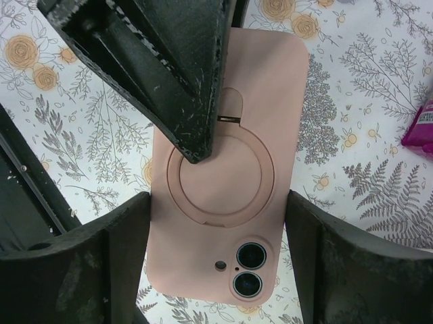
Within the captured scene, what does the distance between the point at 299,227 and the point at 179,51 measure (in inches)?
3.48

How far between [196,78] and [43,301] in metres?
0.09

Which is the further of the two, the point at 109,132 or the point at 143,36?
the point at 109,132

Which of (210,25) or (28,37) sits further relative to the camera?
(28,37)

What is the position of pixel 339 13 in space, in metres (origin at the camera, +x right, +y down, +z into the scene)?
(0.140, -0.176, 0.303)

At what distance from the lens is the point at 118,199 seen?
31.3cm

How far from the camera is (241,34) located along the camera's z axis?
133 mm

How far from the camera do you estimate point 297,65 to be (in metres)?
0.13

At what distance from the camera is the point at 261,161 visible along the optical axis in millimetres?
137

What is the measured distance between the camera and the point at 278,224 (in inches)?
5.51

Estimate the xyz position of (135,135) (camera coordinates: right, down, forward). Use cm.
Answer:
(-9.8, -3.5, 31.0)

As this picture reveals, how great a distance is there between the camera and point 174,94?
11.1cm

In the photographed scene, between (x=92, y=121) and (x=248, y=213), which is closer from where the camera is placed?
(x=248, y=213)

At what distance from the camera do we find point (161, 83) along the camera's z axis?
10.9 centimetres

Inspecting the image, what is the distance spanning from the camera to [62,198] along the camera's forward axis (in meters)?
0.32

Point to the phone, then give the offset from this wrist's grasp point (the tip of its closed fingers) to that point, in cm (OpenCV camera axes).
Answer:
(245, 284), offset (1.6, 4.6, -0.6)

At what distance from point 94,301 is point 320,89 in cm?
30.4

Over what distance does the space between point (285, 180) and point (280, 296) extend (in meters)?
0.24
